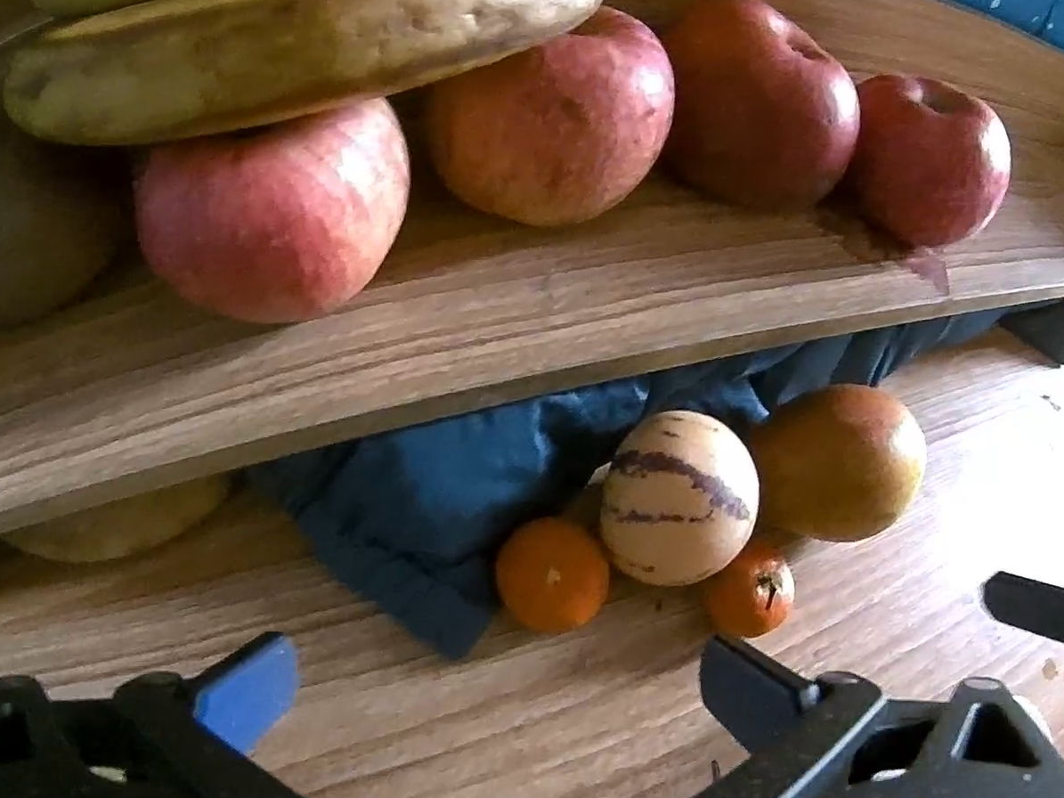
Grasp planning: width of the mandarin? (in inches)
Around 1.2 inches, I'd say.

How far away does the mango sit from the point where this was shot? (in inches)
7.1 inches or so.

